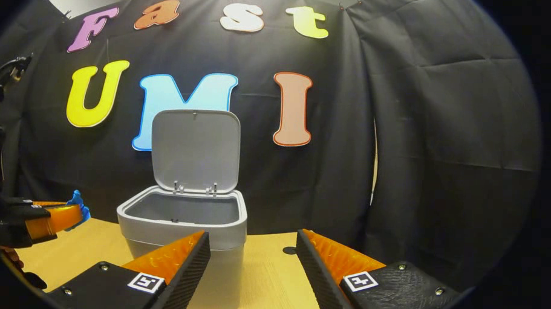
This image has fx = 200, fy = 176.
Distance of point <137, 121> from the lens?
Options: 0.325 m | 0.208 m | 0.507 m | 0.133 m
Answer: 0.507 m
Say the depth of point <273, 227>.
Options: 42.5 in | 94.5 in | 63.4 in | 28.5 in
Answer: 28.5 in
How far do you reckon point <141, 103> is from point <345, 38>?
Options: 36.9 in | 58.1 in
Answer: 36.9 in
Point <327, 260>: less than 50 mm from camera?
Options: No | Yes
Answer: No
